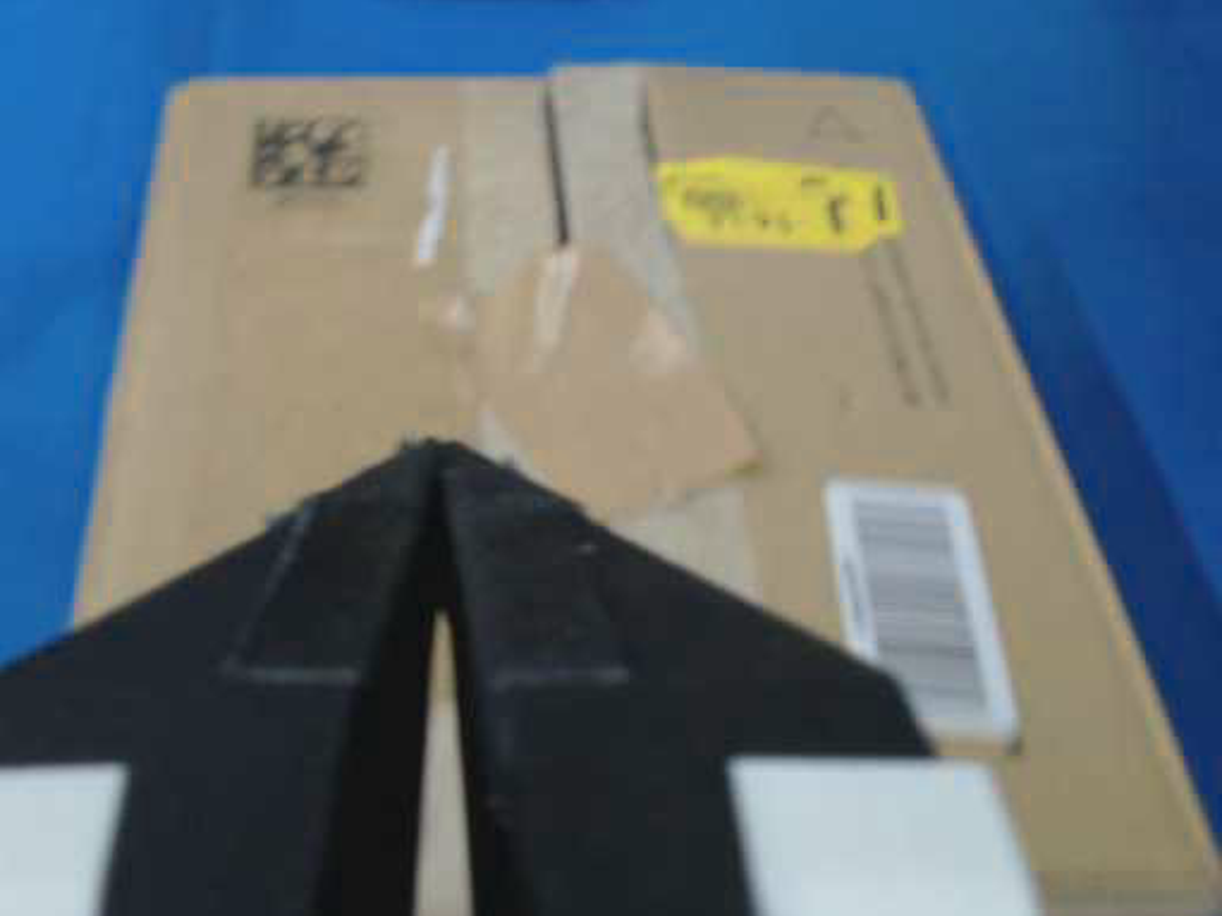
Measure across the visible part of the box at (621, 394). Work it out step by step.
Real size ~ 22.8 cm
Edge pixels: (144, 241), (1096, 546)
Size in the image = sqrt((1096 - 144)**2 + (546 - 241)**2) = 1000 px
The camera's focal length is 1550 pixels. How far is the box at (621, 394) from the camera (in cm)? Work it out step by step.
Depth = focal length * real size / size in the image = 1550 * 22.8 / 1000 = 35.3 cm
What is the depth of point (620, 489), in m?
0.321
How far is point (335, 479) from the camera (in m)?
0.327
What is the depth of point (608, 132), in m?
0.407
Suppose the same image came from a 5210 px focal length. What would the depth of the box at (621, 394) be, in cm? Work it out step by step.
Depth = focal length * real size / size in the image = 5210 * 22.8 / 1000 = 118.8 cm
